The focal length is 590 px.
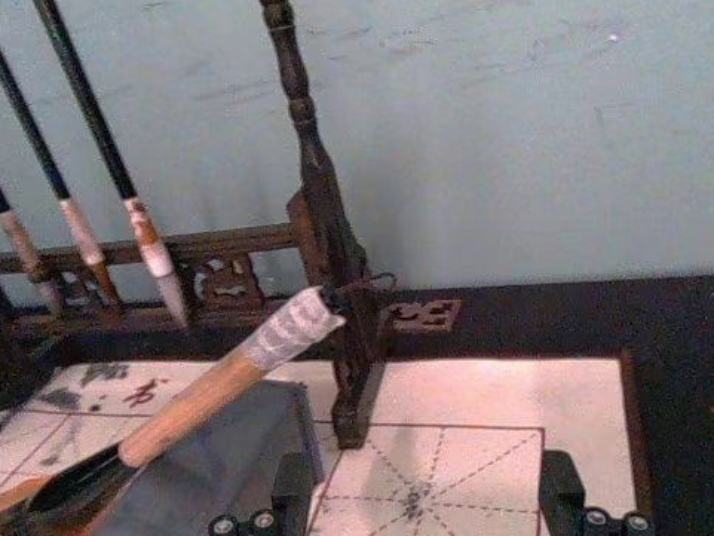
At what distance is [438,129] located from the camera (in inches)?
14.66

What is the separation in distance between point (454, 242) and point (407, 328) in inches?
2.90

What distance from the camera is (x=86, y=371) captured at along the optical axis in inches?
16.90

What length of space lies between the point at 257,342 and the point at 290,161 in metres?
0.254

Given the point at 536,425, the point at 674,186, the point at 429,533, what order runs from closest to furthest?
1. the point at 429,533
2. the point at 536,425
3. the point at 674,186

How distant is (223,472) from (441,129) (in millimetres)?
247

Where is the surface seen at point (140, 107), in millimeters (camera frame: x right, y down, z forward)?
(-153, -114, 428)

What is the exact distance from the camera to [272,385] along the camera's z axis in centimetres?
25.9

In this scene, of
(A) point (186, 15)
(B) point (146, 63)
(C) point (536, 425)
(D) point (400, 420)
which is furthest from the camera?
(B) point (146, 63)

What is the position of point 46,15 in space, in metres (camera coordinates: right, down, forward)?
(-0.135, -0.110, 0.267)

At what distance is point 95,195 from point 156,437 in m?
0.323

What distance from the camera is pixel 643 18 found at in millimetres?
307

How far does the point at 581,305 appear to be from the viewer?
361mm

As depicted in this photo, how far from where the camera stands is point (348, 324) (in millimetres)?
307

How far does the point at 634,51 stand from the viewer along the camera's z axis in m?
0.316

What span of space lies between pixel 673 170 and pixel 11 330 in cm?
42.7

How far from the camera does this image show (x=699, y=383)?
28.4 cm

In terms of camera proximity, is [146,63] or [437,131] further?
[146,63]

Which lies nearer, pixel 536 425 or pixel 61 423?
pixel 536 425

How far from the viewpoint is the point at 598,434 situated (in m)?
0.268

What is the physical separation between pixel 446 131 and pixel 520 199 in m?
0.066

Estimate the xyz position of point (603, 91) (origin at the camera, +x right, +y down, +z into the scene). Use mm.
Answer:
(143, -103, 332)

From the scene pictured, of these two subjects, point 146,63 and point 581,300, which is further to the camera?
point 146,63
